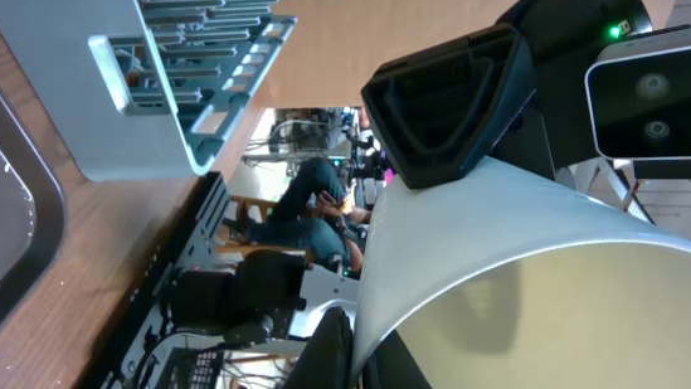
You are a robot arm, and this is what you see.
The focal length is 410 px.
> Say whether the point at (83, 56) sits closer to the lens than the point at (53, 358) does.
Yes.
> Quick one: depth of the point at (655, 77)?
147 millimetres.
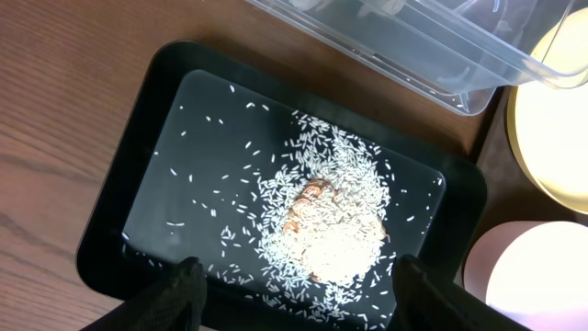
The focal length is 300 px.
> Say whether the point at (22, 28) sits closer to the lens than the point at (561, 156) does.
Yes.
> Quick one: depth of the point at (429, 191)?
270 millimetres.
